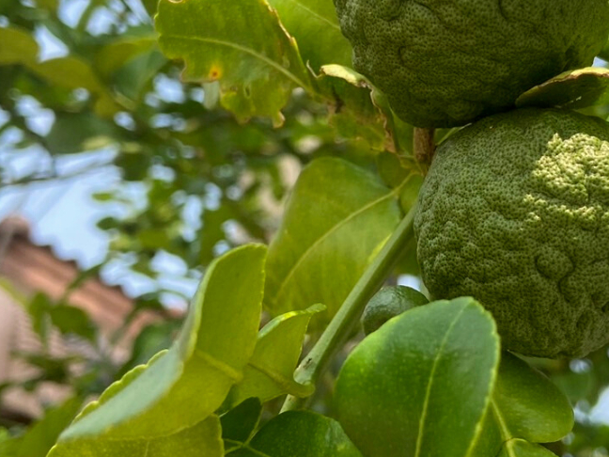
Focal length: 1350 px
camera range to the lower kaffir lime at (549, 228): 28.5 cm
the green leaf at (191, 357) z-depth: 24.5 cm
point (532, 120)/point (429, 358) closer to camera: point (429, 358)
